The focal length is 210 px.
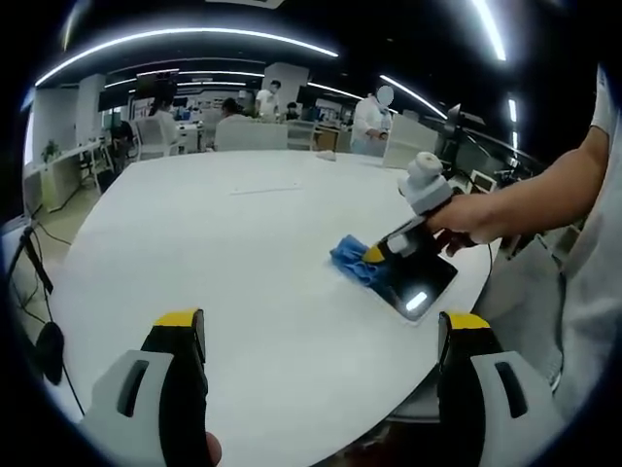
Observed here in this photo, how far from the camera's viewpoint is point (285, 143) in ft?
4.28

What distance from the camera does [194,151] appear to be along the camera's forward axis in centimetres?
213.3

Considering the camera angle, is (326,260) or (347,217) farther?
(347,217)

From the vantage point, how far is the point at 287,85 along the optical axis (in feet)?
15.28

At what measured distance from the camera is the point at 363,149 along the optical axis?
1.79m

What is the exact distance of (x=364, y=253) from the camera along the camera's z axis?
35.2 cm

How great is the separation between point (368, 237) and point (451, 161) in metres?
2.29

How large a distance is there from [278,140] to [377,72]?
485.8 cm

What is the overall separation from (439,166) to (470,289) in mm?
298

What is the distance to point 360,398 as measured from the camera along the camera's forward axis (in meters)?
0.17

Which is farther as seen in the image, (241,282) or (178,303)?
(241,282)

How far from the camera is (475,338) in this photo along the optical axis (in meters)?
0.07

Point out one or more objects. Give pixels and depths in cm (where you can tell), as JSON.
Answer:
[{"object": "big white table", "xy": [214, 253], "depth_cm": 34.7}, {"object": "cable stand", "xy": [36, 261]}]

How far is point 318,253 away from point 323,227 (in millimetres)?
106

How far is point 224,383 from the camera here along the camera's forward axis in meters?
0.16

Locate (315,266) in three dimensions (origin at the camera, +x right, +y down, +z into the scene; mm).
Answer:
(-8, 65, 365)

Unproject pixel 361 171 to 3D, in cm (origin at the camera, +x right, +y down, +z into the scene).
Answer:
(22.3, -31.5, 107.5)

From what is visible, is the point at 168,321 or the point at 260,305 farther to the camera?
the point at 260,305
